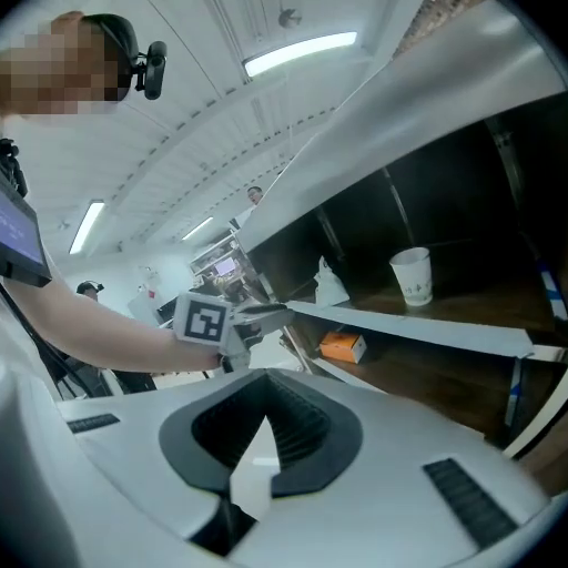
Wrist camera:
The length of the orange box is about 17.1 cm.
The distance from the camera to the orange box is 54.7 cm.
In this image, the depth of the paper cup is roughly 22.5 cm.
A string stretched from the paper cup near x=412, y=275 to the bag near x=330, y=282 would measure 20.2 cm.
